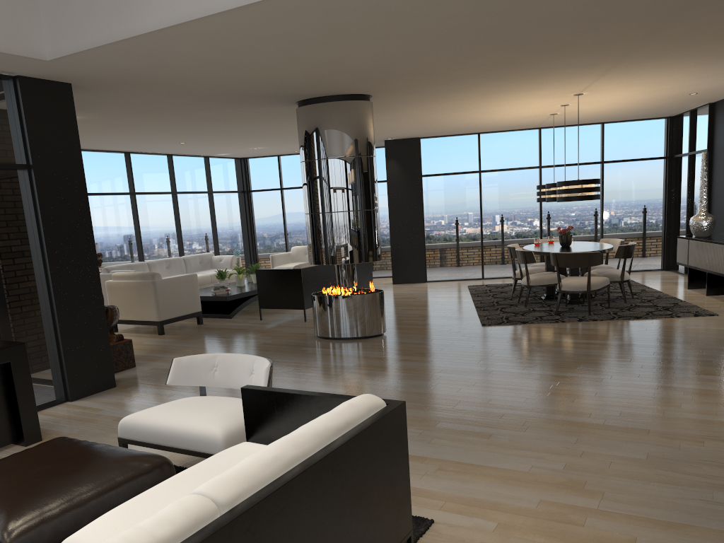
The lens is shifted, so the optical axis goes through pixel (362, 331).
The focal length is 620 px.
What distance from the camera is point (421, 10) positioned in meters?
4.03

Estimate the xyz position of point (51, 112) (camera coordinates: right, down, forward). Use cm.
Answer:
(-262, -184, 526)

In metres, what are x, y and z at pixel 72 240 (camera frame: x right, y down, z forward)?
(-2.54, -0.80, 5.47)

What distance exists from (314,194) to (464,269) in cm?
563

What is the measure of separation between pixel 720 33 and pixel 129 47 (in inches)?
186

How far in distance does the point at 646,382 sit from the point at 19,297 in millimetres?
5158

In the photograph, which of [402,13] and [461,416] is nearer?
[402,13]

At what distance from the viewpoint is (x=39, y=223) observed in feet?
17.2

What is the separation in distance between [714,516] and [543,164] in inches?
380

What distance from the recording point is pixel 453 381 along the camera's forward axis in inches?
211

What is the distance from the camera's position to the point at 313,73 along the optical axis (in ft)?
18.5

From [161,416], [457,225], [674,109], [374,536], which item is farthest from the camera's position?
[457,225]

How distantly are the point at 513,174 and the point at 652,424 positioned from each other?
841 cm

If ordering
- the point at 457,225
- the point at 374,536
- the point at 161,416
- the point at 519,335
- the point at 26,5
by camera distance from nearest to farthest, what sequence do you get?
the point at 374,536
the point at 161,416
the point at 26,5
the point at 519,335
the point at 457,225

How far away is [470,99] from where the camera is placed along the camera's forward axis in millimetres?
7705

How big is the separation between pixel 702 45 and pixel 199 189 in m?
9.26

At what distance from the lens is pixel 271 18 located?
3998 millimetres

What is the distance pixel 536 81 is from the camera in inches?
268

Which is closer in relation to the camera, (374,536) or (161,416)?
(374,536)

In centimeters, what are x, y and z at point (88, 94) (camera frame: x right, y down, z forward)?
(-259, -224, 591)

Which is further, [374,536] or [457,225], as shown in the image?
[457,225]

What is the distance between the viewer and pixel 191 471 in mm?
2513

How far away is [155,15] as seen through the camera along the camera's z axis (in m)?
4.05
